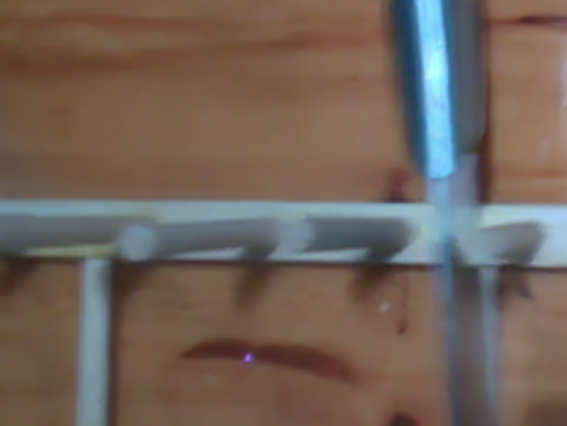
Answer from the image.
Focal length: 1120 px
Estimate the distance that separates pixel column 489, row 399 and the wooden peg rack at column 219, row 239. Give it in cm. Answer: It comes to 11 cm.
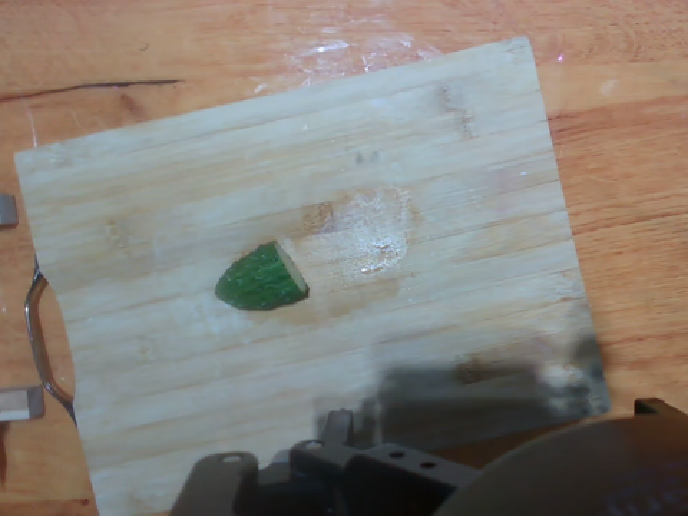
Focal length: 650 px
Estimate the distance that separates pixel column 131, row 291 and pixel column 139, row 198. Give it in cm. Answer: It comes to 6 cm.
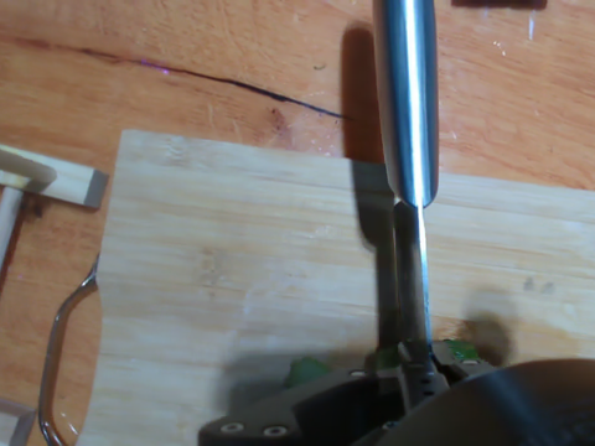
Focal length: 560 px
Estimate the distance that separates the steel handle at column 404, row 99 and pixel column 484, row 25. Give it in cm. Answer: It comes to 15 cm.
